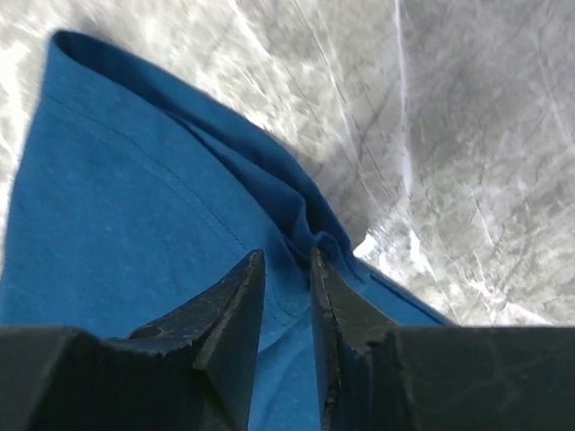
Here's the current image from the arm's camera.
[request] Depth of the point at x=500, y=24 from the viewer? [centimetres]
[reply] About 13.6 centimetres.
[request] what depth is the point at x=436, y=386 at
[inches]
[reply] I'd estimate 1.2 inches.
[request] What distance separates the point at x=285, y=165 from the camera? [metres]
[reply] Estimated at 0.168 metres.
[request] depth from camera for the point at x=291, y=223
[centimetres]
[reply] Approximately 17.6 centimetres.
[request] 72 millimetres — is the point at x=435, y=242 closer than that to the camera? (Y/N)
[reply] N
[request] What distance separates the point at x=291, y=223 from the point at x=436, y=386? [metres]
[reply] My estimate is 0.146 metres.
